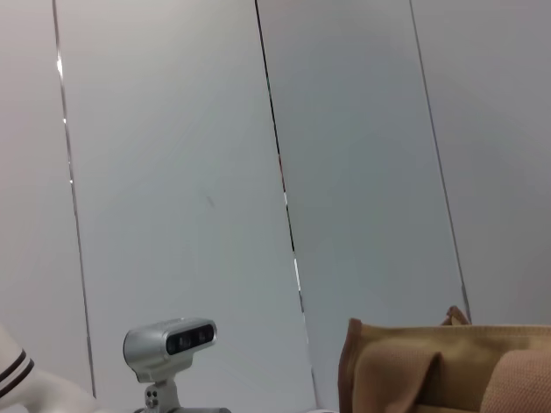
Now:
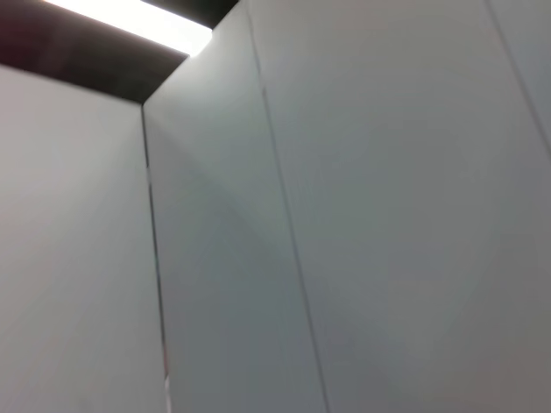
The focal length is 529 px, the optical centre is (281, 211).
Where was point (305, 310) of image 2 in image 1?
[424, 109]
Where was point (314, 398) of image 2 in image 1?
[431, 198]
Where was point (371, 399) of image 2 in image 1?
[495, 197]
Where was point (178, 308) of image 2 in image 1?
[289, 115]
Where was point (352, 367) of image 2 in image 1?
[475, 166]
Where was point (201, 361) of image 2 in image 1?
[313, 166]
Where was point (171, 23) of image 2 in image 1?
out of view
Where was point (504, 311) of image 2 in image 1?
out of view
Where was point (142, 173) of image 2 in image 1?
out of view
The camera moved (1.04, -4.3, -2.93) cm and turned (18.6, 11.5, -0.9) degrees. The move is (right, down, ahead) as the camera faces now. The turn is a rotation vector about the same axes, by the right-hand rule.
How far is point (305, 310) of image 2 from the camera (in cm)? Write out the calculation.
Match in image 1: (424, 109)
Lens distortion: small
Corrected for the turn = (424, 109) rotated by (-18.6, -11.5, 0.9) degrees = (313, 285)
Parallax in y = 285 − 310 = -25 px
Pixels from centre = 285 − 211 = 74 px
Depth = (focal length × move down − pixels from centre × move ahead) / parallax = (529 × (-4.3) − 74 × (-2.93)) / (-25) = (-2274.7 − (-216.82)) / (-25) = -2057.88 / (-25) = 82.3 cm
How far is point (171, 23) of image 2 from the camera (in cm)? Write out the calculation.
Match in image 1: out of view, so can't triangulate
Depth by eye ≈ 116.4 cm
